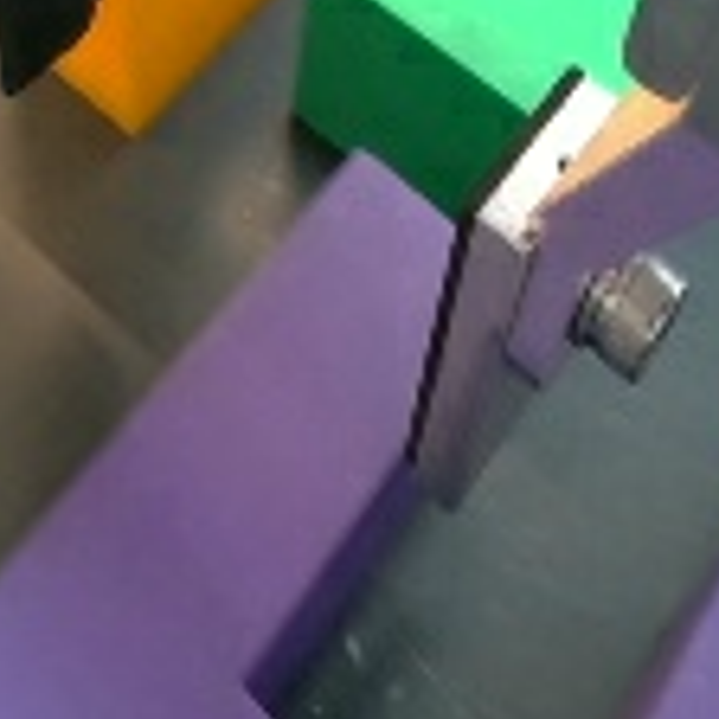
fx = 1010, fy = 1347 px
(1) How far away does the green block near <536, 22> sit from the point where this was shot (mm)?
Solution: 183
(2) How far away does the spot at <536, 510> sit from the point where this was shot (mm)?
Solution: 176
(3) How far away does the spot at <702, 150> sit from the point where this was shot (mm)?
Solution: 101
